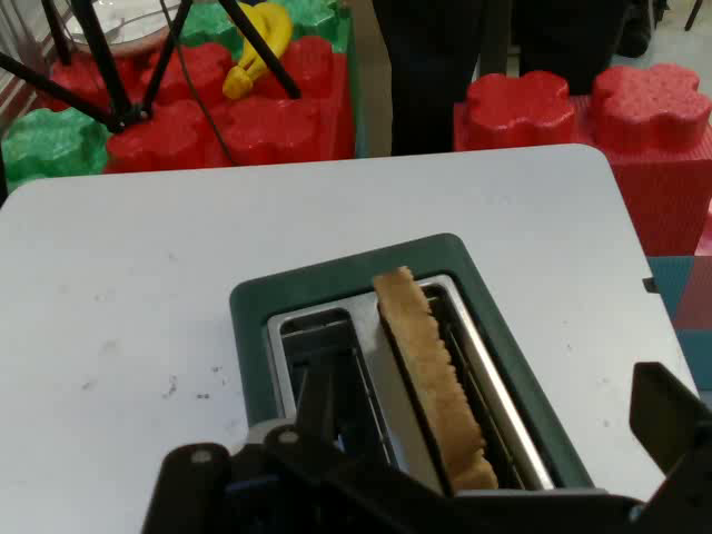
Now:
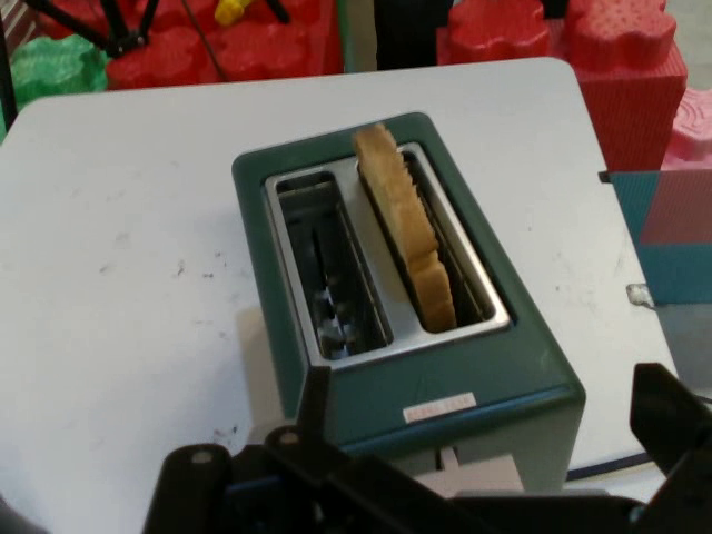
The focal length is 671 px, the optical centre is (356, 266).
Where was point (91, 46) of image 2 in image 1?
[91, 119]
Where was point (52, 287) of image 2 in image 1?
[27, 405]
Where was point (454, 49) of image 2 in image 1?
[473, 129]
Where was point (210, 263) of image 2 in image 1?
[206, 380]
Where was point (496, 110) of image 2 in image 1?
[524, 203]
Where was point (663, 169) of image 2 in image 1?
[697, 254]
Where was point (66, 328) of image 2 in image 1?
[38, 458]
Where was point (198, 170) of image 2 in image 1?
[197, 266]
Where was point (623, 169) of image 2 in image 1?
[656, 253]
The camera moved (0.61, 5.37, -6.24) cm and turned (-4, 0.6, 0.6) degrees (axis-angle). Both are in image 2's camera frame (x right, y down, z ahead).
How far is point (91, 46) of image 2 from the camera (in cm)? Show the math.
Match in image 1: (91, 119)
Lens distortion: small
Corrected for the turn = (91, 119) rotated by (4, -0.6, -0.6) degrees = (76, 71)
Disparity in y = 71 - 46 = 25 px
Pixels from centre = 71 - 266 = -195 px
Depth = (focal length * move down - pixels from centre * move ahead) / disparity = (671 * 5.37 - (-195) * (-6.24)) / 25 = (3603.27 - 1216.8) / 25 = 2386.47 / 25 = 95.5 cm
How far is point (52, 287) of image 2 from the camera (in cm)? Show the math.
Match in image 1: (27, 405)
Lens distortion: small
Corrected for the turn = (27, 405) rotated by (4, -0.6, -0.6) degrees = (24, 361)
Disparity in y = 361 - 287 = 74 px
Pixels from centre = 361 - 266 = 95 px
Depth = (focal length * move down - pixels from centre * move ahead) / disparity = (671 * 5.37 - 95 * (-6.24)) / 74 = (3603.27 - (-592.8)) / 74 = 4196.07 / 74 = 56.7 cm
